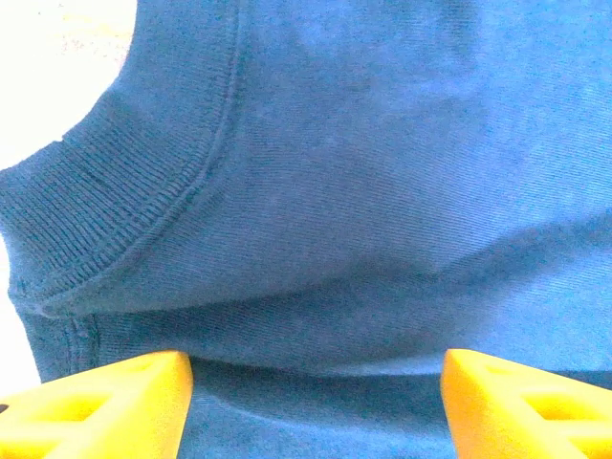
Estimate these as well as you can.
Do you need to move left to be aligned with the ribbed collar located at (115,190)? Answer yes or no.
Yes
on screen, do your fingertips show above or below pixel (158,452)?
Above
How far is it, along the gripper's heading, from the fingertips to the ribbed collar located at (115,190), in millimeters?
About 15 mm
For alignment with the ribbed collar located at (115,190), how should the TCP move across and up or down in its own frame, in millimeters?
Left 48 mm, then up 42 mm
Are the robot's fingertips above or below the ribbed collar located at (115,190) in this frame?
Below
